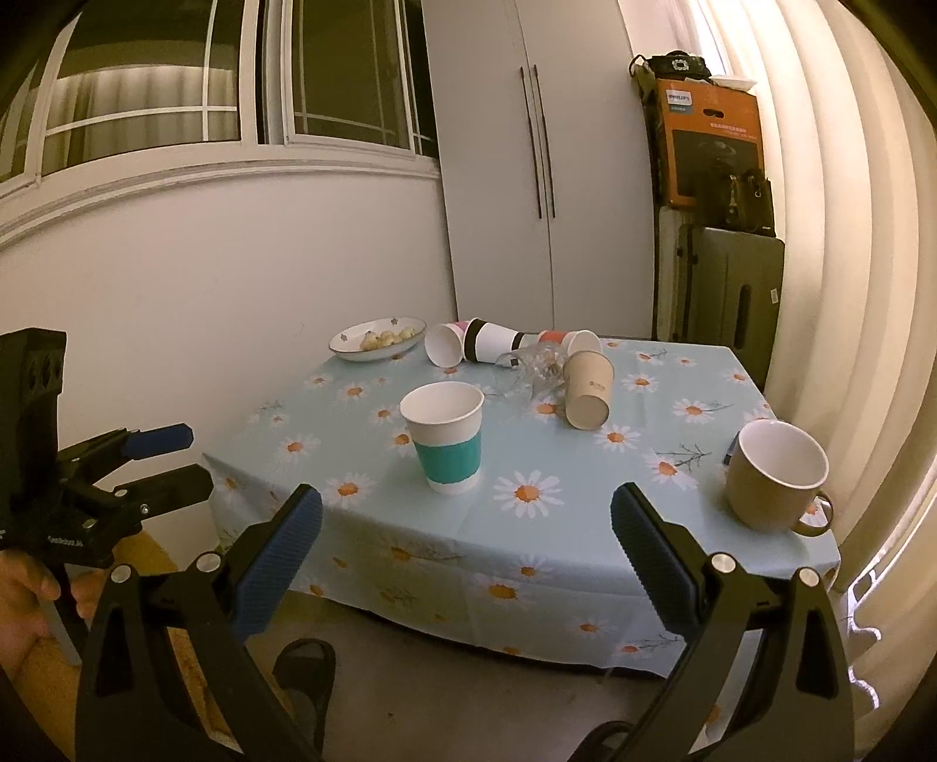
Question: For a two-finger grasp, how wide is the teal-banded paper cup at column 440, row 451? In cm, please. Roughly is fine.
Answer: 6

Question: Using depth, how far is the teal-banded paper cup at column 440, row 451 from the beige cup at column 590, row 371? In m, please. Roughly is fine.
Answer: 0.21

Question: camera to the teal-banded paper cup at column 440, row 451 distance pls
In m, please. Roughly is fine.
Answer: 0.31

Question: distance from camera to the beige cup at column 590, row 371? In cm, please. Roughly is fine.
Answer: 41

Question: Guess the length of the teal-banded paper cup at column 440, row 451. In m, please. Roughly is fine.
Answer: 0.11

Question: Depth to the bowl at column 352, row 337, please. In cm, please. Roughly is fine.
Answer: 77

